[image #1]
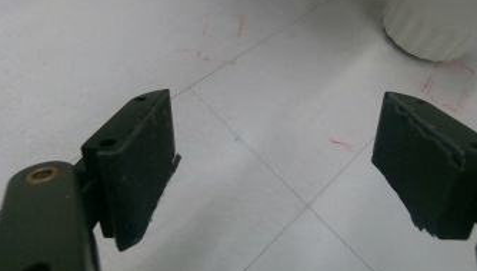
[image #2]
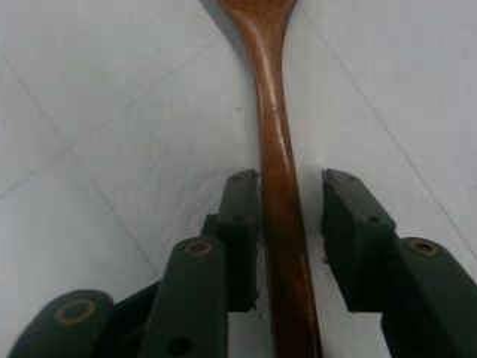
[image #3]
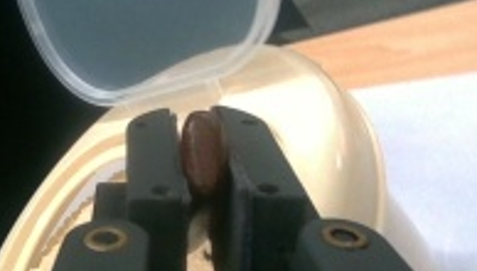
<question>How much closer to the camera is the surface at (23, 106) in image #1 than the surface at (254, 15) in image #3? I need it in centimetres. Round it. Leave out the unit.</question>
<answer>3</answer>
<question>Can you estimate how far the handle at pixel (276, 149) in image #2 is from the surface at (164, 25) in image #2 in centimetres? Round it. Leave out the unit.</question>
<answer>6</answer>
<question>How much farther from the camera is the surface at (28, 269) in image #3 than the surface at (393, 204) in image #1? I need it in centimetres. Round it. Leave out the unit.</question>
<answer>10</answer>
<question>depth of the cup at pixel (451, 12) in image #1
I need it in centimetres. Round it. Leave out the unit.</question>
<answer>17</answer>
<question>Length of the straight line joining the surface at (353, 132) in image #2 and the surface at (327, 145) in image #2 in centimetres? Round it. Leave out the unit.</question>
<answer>1</answer>
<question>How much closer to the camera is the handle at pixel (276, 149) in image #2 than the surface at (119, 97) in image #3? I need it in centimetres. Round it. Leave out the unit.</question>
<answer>18</answer>
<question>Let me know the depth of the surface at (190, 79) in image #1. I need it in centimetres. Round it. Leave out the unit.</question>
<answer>18</answer>
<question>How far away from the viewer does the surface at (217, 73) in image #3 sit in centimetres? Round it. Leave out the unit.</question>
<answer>23</answer>
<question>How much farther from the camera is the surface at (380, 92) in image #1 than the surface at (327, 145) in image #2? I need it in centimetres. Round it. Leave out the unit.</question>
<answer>8</answer>
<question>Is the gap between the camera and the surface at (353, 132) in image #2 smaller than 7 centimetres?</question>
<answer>no</answer>
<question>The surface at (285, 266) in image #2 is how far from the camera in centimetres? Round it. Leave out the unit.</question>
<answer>9</answer>
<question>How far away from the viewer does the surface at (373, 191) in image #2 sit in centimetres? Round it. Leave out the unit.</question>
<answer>11</answer>
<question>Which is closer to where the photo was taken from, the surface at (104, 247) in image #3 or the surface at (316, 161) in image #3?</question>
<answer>surface at (104, 247) in image #3</answer>
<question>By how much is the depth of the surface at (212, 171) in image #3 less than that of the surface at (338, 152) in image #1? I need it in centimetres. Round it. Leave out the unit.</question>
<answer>7</answer>
